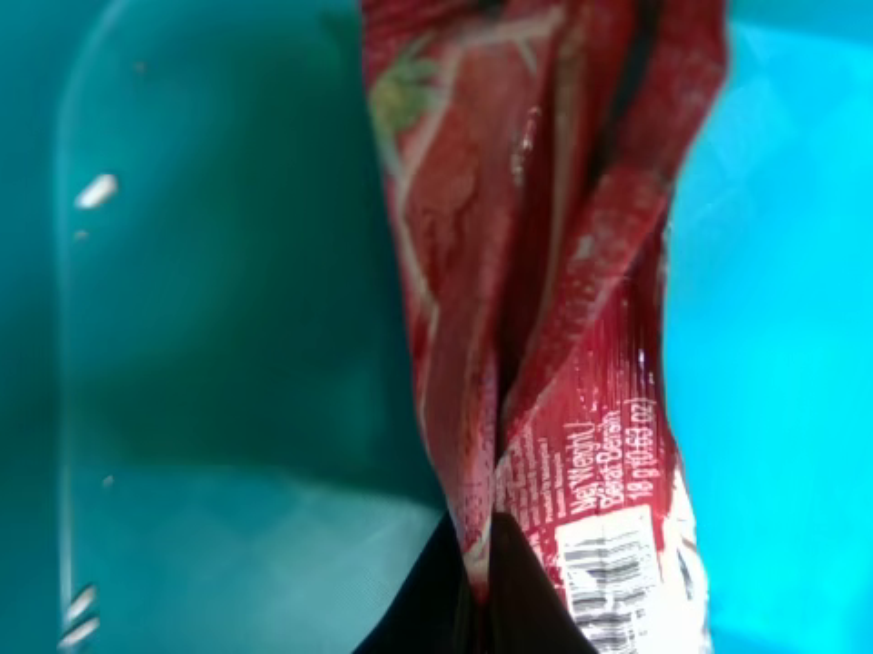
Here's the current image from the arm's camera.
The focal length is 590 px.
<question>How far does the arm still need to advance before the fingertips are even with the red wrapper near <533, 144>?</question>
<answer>About 2.3 centimeters, forward only.</answer>
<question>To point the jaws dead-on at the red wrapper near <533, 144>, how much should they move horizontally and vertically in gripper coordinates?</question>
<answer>It's 0.9 centimeters right and 5.8 centimeters up.</answer>
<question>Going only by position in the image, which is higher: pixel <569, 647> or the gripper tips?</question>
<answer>The gripper tips are higher in the image.</answer>
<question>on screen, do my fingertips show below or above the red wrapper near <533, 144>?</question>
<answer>The fingertips appear below the red wrapper near <533, 144> in the photo.</answer>
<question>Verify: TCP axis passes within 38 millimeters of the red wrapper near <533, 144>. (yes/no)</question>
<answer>No</answer>
